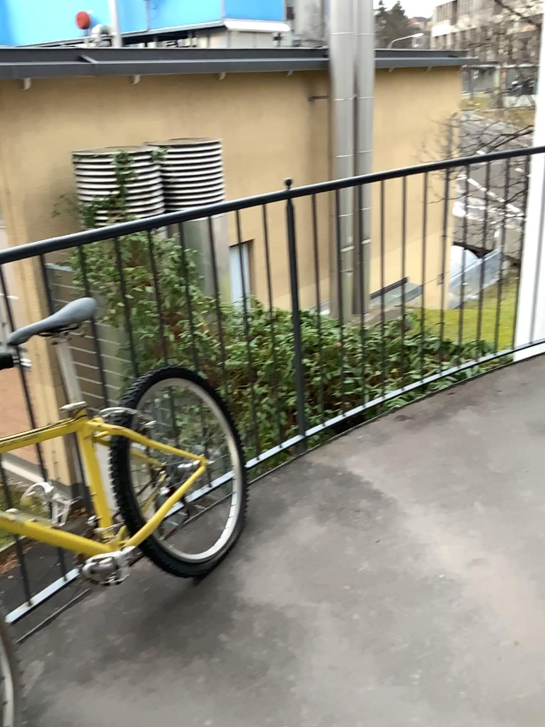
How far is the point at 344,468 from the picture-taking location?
274 centimetres

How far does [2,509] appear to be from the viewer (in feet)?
5.34

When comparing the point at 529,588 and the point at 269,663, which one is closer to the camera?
the point at 269,663

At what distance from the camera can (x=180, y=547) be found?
2.26 m

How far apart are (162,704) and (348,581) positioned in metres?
0.66

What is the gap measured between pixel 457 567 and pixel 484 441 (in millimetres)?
853

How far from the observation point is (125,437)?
203cm

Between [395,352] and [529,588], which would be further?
[395,352]

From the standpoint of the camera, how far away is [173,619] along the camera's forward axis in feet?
6.52

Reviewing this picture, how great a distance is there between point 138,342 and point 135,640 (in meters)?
0.86

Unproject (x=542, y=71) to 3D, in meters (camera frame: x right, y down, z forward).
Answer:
(1.51, -1.63, 4.13)

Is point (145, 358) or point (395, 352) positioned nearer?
point (145, 358)

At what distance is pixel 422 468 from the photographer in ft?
8.94

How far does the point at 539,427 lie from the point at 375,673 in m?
1.56

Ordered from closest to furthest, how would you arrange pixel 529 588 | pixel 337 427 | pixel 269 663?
1. pixel 269 663
2. pixel 529 588
3. pixel 337 427

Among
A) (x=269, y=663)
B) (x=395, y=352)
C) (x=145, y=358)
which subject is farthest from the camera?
(x=395, y=352)

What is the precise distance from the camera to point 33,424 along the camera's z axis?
1890 millimetres

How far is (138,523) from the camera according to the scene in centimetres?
201

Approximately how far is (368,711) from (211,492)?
93cm

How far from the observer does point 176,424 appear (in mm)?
2306

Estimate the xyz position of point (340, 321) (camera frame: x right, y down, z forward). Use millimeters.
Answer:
(280, -171, 2985)

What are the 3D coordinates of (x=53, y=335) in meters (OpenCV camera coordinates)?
(-0.59, -0.08, 1.96)

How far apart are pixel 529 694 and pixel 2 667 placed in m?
1.20
